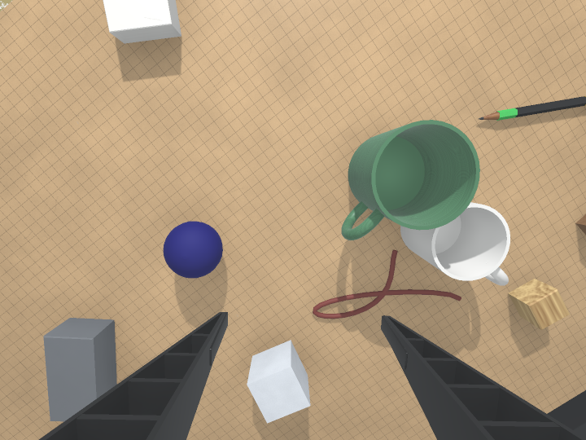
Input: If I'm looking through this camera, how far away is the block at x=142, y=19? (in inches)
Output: 11.0 in.
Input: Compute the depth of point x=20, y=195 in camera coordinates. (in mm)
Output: 332 mm.
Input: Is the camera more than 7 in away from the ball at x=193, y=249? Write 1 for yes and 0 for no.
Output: 1
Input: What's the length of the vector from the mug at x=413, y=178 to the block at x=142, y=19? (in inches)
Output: 11.7 in.
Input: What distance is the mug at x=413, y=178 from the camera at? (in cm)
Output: 33.0 cm.
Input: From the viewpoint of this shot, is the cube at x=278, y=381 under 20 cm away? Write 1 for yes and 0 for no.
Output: 0
